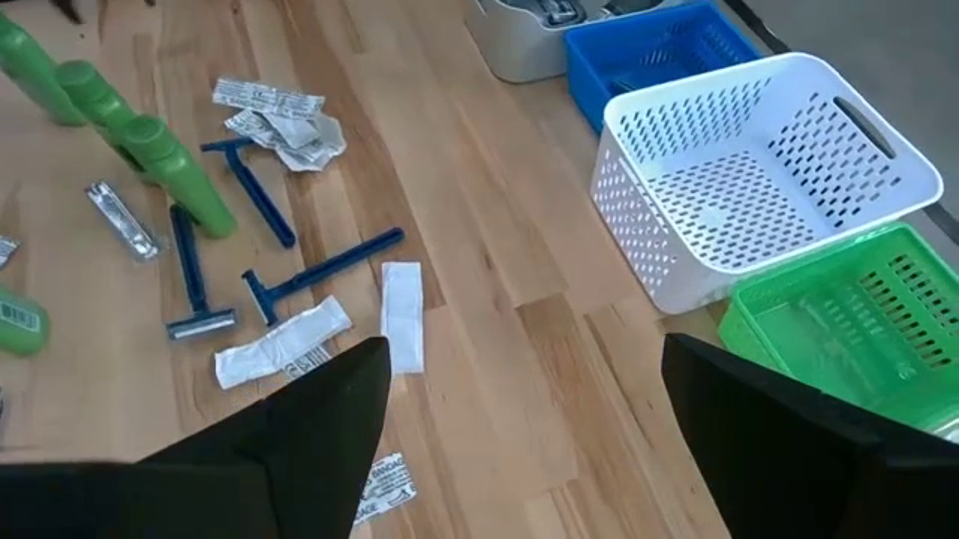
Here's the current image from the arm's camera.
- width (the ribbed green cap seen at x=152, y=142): 2.7 cm
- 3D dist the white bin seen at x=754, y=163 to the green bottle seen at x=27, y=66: 57.9 cm
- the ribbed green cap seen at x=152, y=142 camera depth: 28.2 cm
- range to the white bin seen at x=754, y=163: 42.3 cm
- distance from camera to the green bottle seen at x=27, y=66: 35.4 cm
